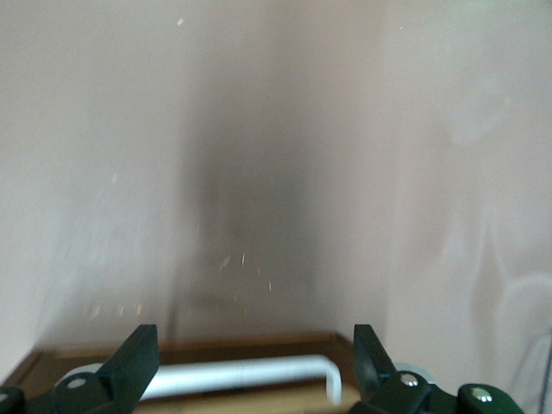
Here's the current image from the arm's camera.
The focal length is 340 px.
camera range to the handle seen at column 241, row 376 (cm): 23.7
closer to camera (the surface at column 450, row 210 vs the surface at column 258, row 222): surface at column 258, row 222
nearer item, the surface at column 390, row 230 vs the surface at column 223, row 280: surface at column 223, row 280
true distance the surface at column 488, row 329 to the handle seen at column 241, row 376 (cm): 49.1
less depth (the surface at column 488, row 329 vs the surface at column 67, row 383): surface at column 67, row 383
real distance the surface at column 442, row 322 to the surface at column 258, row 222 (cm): 33.5
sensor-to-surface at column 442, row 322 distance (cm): 51.3
